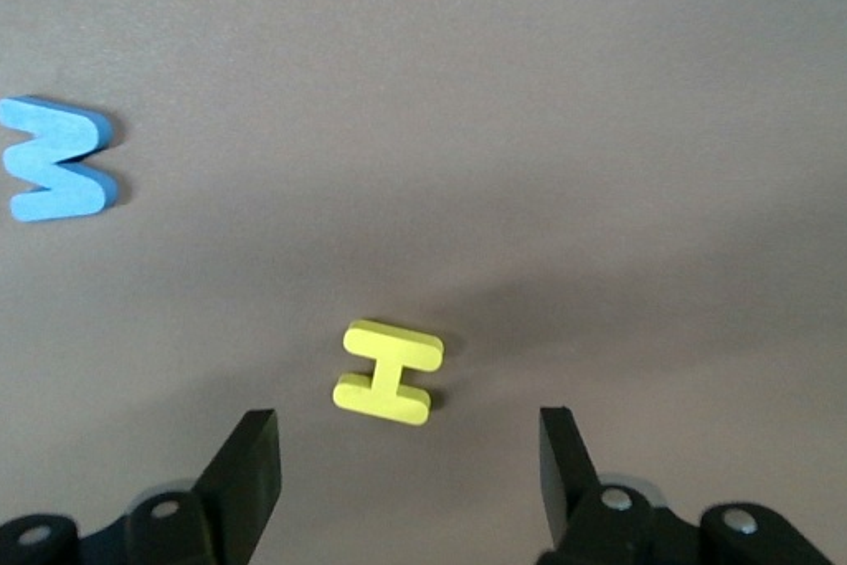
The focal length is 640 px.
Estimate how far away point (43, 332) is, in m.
0.22
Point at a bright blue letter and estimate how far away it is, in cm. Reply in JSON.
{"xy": [68, 131], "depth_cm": 18.9}
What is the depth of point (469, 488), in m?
0.22
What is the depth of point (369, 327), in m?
0.20
